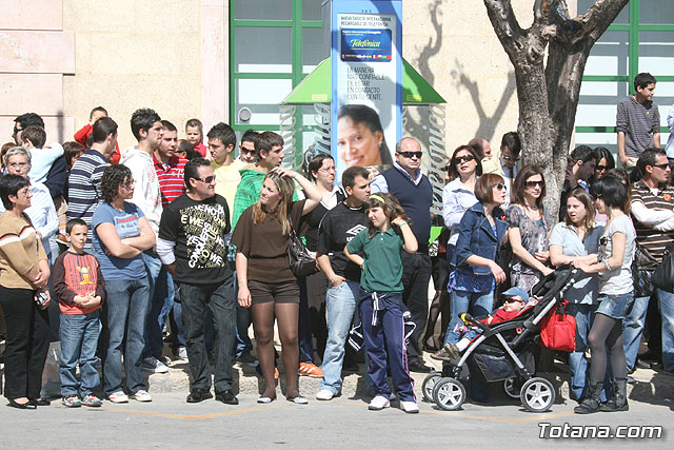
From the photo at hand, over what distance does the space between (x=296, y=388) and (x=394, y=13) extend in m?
5.37

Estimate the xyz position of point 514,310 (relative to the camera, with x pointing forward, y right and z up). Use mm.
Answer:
(16391, 1451, -698)

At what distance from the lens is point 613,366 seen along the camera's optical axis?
1669 centimetres

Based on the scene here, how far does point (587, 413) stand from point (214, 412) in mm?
2997

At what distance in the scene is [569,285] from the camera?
1636cm

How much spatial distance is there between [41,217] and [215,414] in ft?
9.02

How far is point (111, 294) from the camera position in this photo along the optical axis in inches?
637

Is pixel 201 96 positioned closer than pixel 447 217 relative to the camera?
No

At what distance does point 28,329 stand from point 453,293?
12.6 ft

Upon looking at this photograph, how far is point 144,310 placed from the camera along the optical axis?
16.6 m

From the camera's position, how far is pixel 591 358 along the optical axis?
17.1 meters

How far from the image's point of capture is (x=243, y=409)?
1606 centimetres

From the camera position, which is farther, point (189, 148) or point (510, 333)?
point (189, 148)

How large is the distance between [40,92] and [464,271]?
9.66m

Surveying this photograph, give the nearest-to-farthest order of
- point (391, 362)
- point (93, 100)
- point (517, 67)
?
point (391, 362)
point (517, 67)
point (93, 100)

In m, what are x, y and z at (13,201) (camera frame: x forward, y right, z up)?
(15.84, -2.56, 0.18)

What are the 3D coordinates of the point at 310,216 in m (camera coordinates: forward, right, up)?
(17.28, -0.23, 0.07)

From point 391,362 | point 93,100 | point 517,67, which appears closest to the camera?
point 391,362

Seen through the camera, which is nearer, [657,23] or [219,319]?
[219,319]

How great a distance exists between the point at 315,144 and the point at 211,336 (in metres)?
4.09

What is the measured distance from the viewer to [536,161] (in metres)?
20.1

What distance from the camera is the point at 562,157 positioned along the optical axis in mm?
20672

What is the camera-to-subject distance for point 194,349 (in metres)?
16.5
